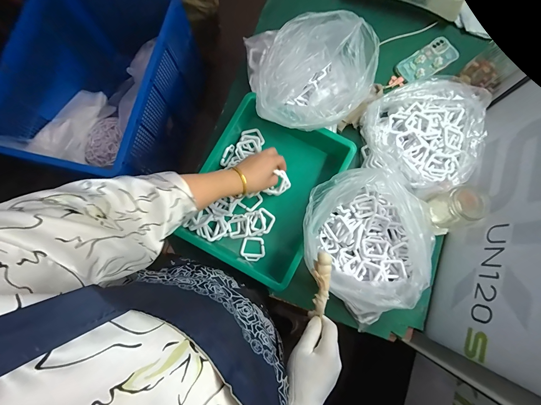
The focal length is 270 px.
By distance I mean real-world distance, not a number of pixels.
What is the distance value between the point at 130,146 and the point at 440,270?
3.429 feet

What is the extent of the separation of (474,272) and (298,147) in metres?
0.453

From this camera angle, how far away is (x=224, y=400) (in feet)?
0.712

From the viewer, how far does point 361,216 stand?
1.877 ft

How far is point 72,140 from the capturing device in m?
1.238

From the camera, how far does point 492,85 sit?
1.974ft

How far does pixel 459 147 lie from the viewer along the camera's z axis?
0.575m

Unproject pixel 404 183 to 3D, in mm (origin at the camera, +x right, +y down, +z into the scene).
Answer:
(305, -44, 610)

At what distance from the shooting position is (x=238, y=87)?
2.172 ft

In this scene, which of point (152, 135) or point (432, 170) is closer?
point (432, 170)

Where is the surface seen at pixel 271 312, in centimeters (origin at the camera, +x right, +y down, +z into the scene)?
(0.5, 54.4, 132.8)

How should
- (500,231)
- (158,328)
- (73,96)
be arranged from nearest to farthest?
1. (158,328)
2. (500,231)
3. (73,96)

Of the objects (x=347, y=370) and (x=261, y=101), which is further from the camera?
(x=347, y=370)

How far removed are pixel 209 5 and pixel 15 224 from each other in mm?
1320

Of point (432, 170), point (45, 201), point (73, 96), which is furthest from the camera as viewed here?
point (73, 96)

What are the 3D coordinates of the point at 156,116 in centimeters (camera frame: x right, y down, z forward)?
(-48.8, -36.8, 115.2)

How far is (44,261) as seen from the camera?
21.0cm

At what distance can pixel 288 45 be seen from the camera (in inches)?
20.87

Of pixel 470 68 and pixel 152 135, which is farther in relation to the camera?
pixel 152 135

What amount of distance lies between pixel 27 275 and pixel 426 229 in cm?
56.5

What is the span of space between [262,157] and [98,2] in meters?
1.250

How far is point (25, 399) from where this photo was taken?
143mm

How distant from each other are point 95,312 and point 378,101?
575 millimetres
